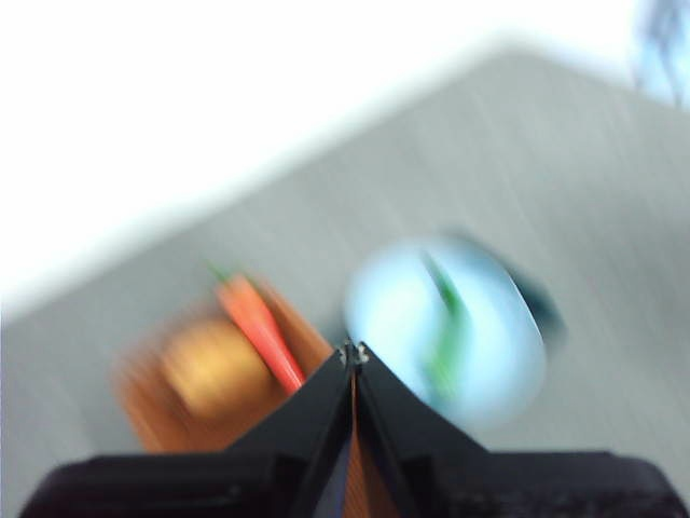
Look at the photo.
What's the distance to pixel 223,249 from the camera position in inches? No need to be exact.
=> In this image, the depth of pixel 223,249 is roughly 28 inches.
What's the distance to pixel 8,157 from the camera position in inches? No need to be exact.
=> In this image, the depth of pixel 8,157 is roughly 24 inches.
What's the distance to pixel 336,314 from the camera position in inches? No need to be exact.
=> In this image, the depth of pixel 336,314 is roughly 24 inches.
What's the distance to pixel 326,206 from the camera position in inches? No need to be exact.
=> In this image, the depth of pixel 326,206 is roughly 29 inches.
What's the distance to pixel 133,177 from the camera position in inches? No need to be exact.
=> In this image, the depth of pixel 133,177 is roughly 28 inches.
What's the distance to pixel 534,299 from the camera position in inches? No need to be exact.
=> In this image, the depth of pixel 534,299 is roughly 23 inches.
